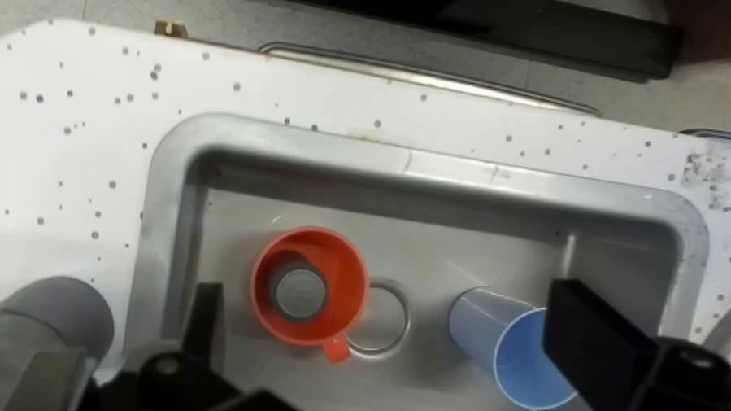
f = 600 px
- The orange cup located at (345, 307): how wide, in mm? Just the number.
= 59
- What is the distance between the camera and the sink, in mm? Just the number.
= 260
- Of the grey cup located at (63, 319) and the orange cup located at (345, 307), which one is farther from the camera?
= orange cup
